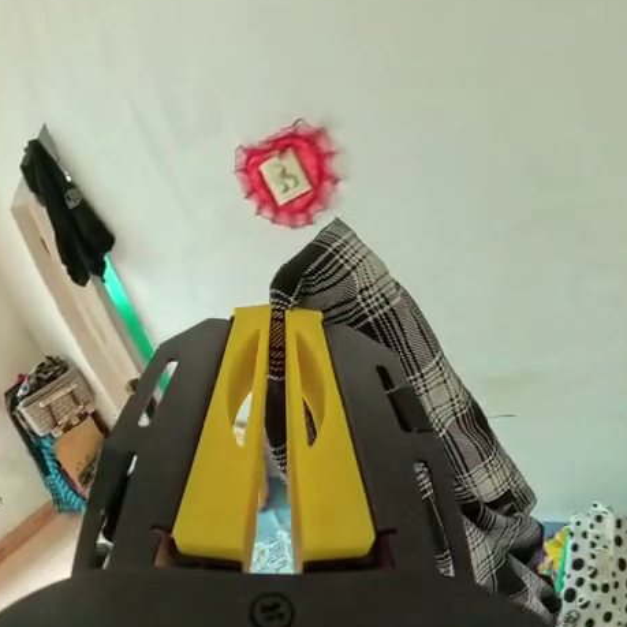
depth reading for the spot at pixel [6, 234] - 198 cm
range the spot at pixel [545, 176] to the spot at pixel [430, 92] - 25 cm
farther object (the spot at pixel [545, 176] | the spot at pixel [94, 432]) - the spot at pixel [94, 432]
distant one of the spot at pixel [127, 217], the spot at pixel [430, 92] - the spot at pixel [127, 217]
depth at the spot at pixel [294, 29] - 65 cm
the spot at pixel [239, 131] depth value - 82 cm
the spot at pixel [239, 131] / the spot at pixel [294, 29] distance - 27 cm
